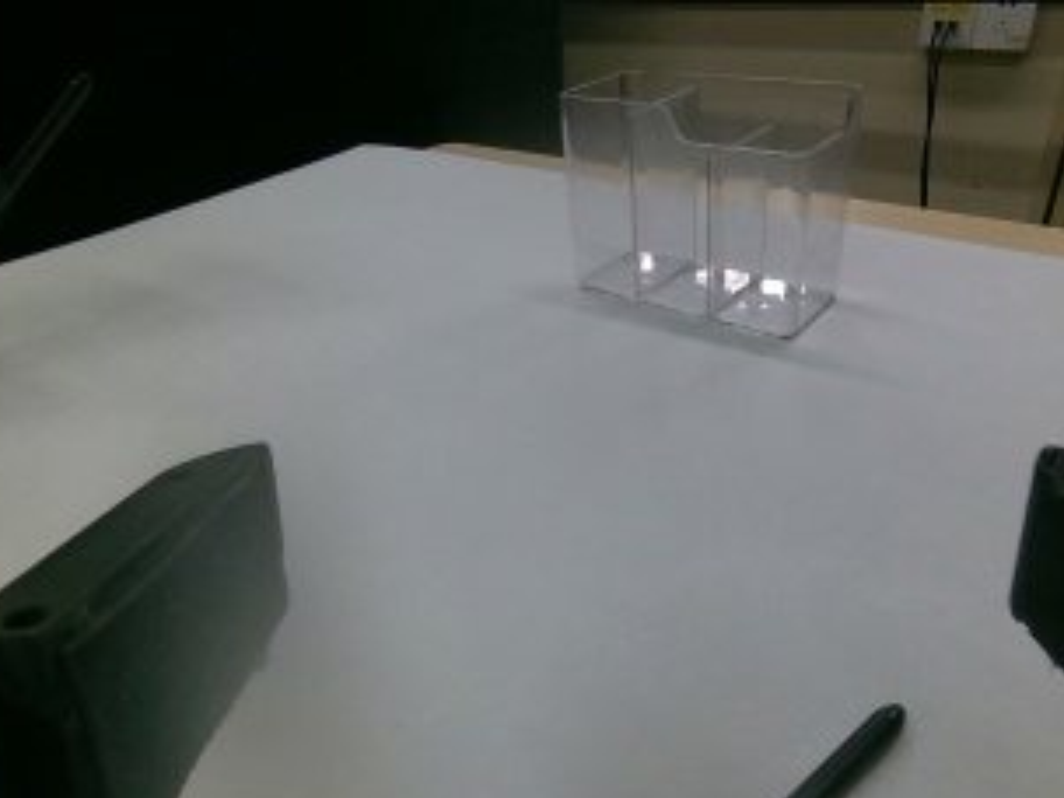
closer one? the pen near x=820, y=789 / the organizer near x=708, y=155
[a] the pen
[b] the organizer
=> [a]
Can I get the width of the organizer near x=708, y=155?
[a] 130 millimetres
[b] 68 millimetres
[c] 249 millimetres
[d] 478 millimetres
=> [a]
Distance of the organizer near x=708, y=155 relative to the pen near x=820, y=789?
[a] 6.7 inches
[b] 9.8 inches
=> [b]
